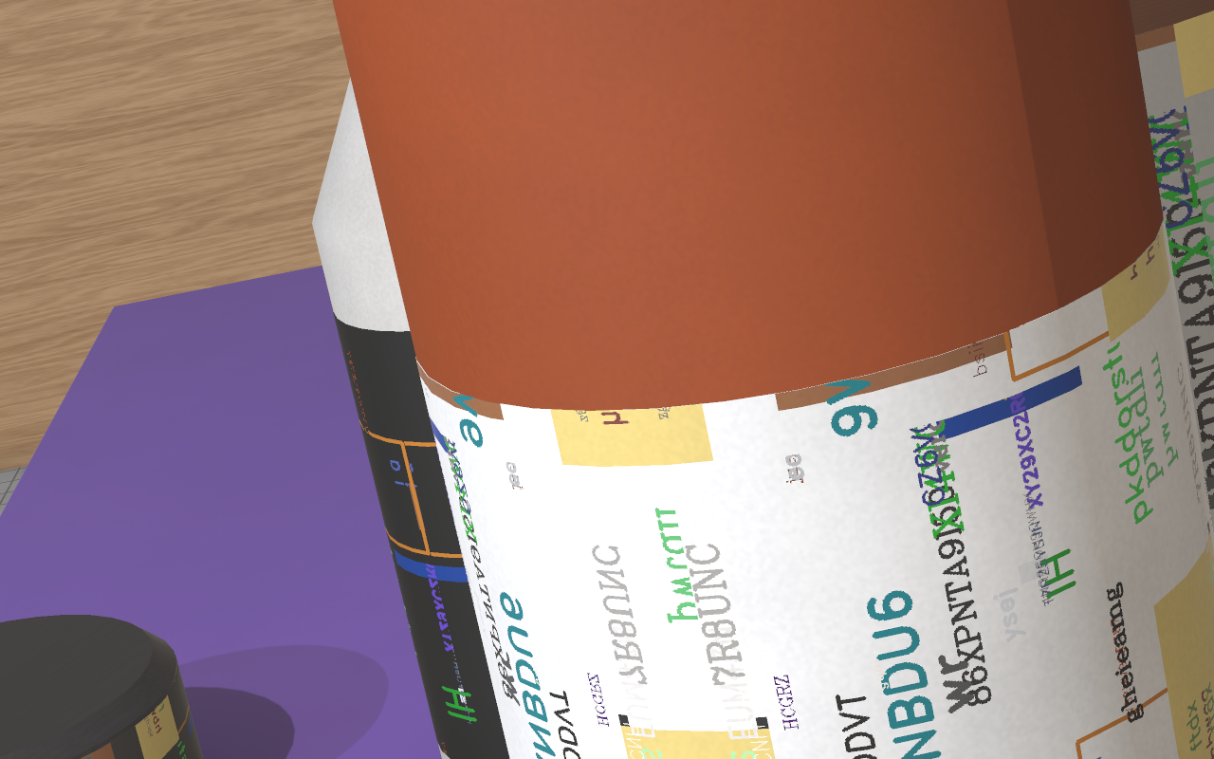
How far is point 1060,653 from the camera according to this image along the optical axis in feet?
1.115

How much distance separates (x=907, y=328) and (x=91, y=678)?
0.336 meters

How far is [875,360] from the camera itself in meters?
0.325

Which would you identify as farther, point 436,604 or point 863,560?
point 436,604

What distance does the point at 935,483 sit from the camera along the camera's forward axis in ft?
1.082

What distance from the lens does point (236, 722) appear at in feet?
2.238

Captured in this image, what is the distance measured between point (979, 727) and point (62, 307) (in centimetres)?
281.4

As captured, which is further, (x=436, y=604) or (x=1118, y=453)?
(x=436, y=604)

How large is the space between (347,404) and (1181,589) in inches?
21.71

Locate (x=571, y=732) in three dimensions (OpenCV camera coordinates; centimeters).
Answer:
(-0.4, 4.0, 35.4)

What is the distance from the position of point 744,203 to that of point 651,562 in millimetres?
42

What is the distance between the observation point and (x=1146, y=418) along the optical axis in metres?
0.345

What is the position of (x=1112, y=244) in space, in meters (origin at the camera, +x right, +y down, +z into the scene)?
(0.054, -0.015, 0.339)

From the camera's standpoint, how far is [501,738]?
0.588 metres

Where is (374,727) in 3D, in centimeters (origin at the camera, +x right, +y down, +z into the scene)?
(-4.9, 7.3, 66.4)

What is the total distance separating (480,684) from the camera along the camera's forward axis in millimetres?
586

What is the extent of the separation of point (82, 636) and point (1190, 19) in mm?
299

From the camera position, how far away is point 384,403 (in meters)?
0.574

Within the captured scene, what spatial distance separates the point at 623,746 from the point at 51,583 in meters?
0.468

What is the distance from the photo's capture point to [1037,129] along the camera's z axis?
1.075 feet
